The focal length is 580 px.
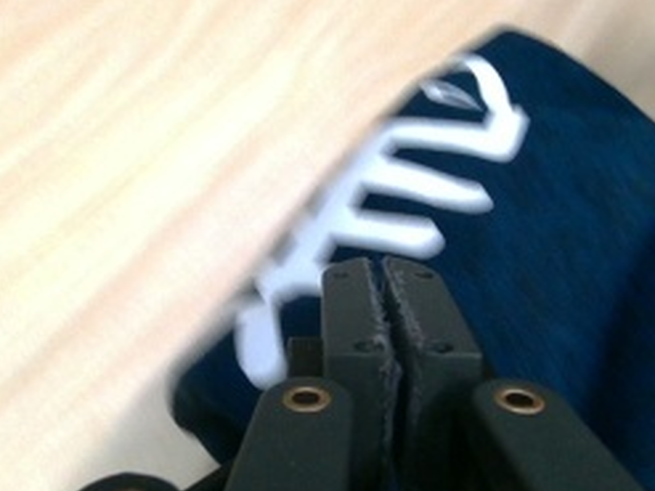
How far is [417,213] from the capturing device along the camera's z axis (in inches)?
6.89

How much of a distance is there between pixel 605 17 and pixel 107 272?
0.280 metres

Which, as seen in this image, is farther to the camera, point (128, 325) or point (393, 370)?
point (128, 325)

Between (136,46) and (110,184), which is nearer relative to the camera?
(110,184)

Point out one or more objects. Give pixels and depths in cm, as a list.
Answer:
- garment (624,256): 16.4 cm

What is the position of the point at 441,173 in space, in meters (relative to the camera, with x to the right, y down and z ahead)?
(0.036, -0.022, 0.182)

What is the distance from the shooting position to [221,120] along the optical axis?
0.251 metres

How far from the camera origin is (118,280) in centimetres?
21.0

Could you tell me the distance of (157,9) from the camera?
28.3 centimetres

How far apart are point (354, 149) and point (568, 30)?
143mm

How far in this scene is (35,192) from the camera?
226 mm

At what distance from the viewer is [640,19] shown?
0.309 m

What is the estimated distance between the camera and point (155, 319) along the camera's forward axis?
0.668ft

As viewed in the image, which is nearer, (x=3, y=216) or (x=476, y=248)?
(x=476, y=248)

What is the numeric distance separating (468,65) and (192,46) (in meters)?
0.130

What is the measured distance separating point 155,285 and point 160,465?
0.064 meters

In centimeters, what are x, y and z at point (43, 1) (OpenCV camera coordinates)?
(-13.6, -11.7, 28.0)

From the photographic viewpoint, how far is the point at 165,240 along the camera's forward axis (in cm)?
22.0
